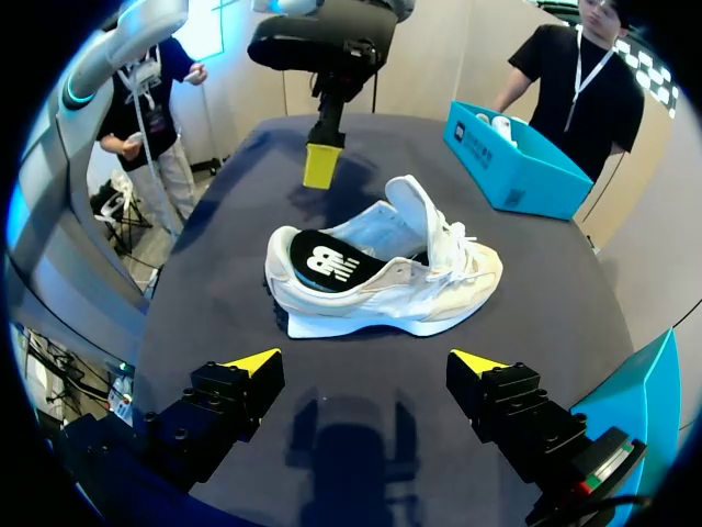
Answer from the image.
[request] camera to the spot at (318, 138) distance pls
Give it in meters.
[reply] 0.149 meters.
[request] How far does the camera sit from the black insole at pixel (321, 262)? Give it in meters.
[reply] 0.207 meters.
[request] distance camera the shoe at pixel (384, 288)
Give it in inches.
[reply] 7.7 inches.
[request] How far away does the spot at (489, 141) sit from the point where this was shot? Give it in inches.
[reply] 15.6 inches.
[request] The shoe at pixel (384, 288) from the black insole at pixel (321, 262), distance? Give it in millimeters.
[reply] 61 millimeters.
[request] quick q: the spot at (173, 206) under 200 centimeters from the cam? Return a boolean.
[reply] True
